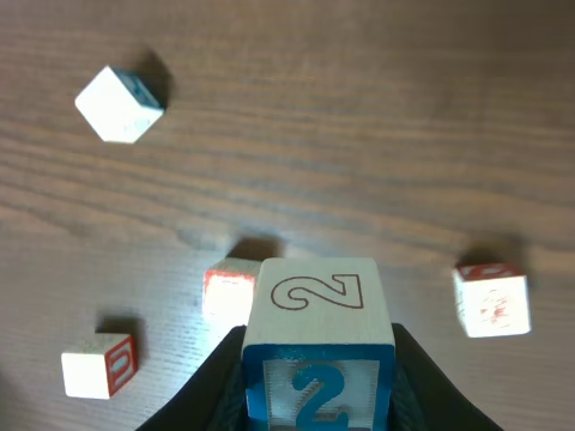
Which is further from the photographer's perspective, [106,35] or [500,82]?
[106,35]

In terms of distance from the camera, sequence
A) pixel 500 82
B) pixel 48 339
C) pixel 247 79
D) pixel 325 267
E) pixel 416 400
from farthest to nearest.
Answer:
pixel 48 339 → pixel 247 79 → pixel 500 82 → pixel 325 267 → pixel 416 400

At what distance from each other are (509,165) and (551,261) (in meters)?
0.060

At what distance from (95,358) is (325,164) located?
186 millimetres

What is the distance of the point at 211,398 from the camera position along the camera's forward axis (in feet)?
0.214

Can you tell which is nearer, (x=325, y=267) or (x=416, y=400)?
(x=416, y=400)

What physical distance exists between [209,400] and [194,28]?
22.8cm

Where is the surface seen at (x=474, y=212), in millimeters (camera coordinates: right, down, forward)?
(108, -2, 216)

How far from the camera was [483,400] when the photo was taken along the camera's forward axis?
229 mm

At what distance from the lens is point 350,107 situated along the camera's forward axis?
0.223m

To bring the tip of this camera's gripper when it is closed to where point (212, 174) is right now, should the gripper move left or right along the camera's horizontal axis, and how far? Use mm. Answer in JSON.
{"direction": "left", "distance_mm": 52}

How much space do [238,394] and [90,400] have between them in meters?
0.270

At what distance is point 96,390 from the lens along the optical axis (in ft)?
0.818

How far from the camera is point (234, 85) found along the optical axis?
9.29 inches

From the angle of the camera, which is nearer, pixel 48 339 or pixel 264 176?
pixel 264 176

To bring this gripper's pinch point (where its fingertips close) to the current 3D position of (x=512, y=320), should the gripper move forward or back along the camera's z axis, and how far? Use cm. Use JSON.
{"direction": "forward", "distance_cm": 9.6}

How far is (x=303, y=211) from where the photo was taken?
237mm

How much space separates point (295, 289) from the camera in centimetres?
8.7

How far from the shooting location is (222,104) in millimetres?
239

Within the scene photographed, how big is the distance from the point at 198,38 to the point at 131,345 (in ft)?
0.677

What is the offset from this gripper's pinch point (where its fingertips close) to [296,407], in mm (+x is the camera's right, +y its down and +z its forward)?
(-4, 6, -14)

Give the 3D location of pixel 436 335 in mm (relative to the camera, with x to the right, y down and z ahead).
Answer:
(91, 73, 230)

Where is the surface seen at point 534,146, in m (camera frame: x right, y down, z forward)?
(0.136, -0.038, 0.204)

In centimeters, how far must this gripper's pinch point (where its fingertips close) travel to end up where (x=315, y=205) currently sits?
14.6

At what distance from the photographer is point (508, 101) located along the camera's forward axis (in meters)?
0.204

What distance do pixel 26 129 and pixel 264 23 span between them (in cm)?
17.6

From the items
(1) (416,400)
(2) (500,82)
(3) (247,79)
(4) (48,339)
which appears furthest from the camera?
(4) (48,339)
